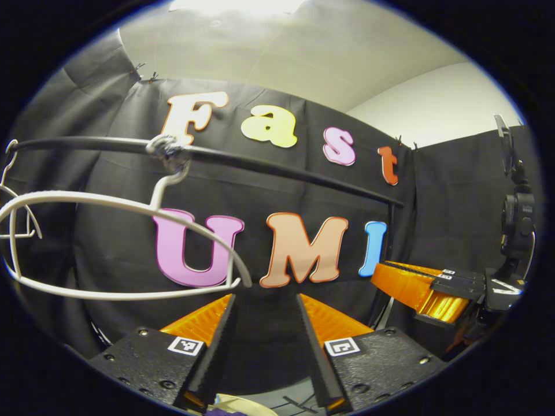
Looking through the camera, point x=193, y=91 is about 61.0 centimeters away.
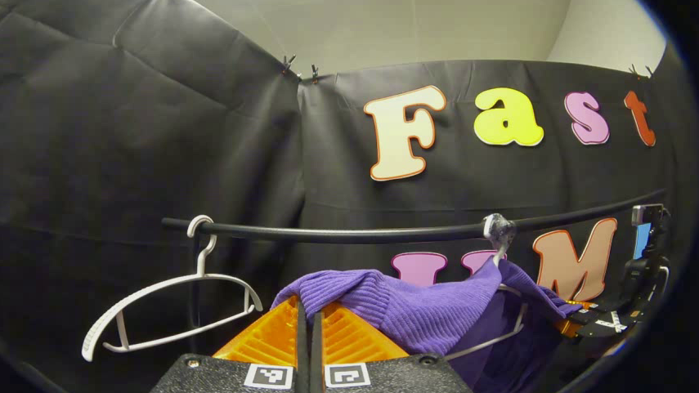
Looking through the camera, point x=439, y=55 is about 92.9 centimeters away.
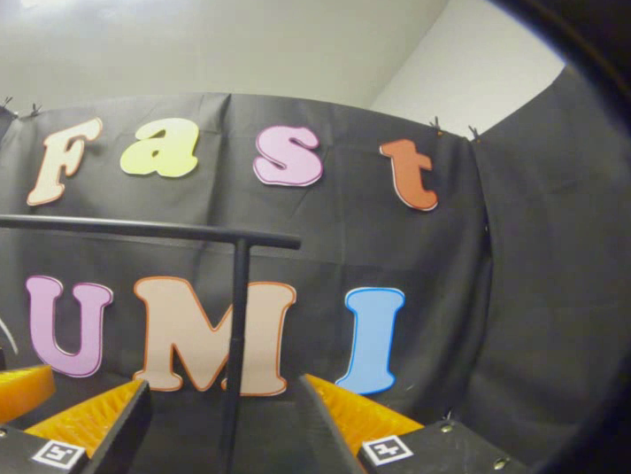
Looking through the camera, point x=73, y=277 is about 50.5 centimeters away.
